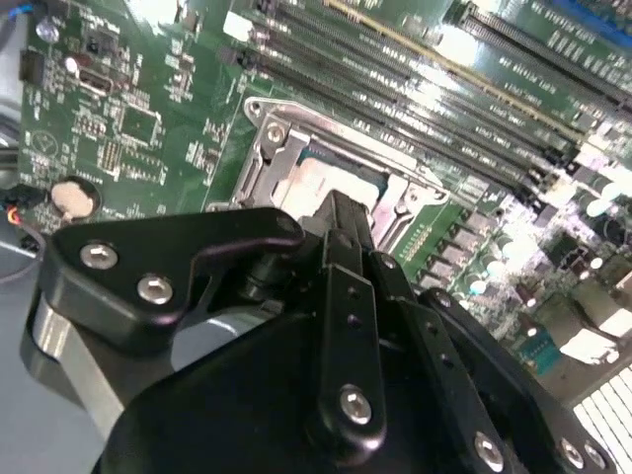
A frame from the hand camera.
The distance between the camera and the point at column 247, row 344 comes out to 7.4 cm.
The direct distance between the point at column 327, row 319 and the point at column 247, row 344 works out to 1.7 cm.
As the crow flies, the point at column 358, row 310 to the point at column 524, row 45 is 12.8 cm.
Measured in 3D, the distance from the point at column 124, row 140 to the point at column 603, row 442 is 27.2 cm.
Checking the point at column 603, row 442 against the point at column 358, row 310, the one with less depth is the point at column 358, row 310.
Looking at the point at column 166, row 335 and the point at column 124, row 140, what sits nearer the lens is the point at column 166, row 335.
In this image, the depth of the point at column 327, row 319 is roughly 8.0 cm.
